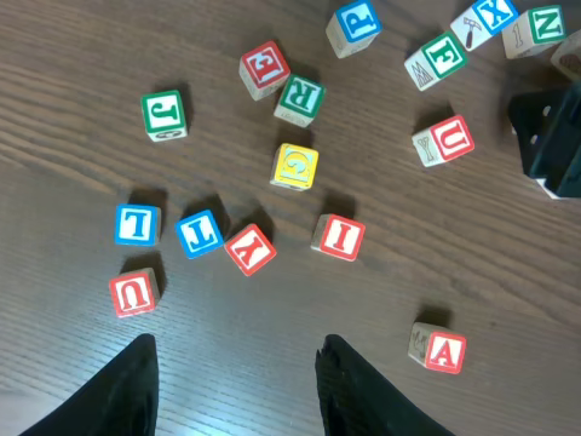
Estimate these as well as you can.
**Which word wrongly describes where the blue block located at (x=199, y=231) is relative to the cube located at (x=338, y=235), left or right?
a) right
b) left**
a

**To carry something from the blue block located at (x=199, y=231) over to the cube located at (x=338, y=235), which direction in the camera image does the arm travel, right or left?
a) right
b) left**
a

